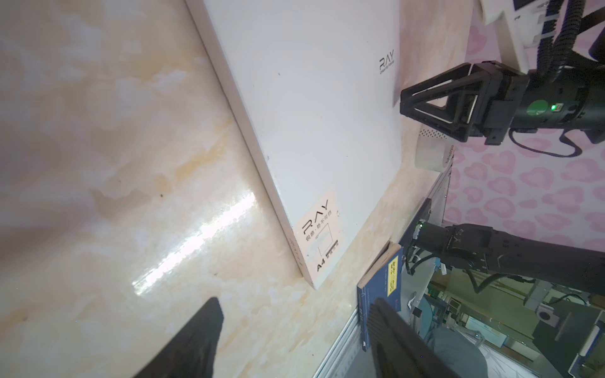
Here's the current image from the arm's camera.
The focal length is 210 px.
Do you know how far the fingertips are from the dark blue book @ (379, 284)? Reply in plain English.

The dark blue book @ (379, 284) is located 0.366 m from the end effector's fingertips.

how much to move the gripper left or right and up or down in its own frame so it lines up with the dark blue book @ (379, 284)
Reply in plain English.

To line the gripper up with the dark blue book @ (379, 284) in its own frame, it should move 0.163 m to the right and 0.243 m down.

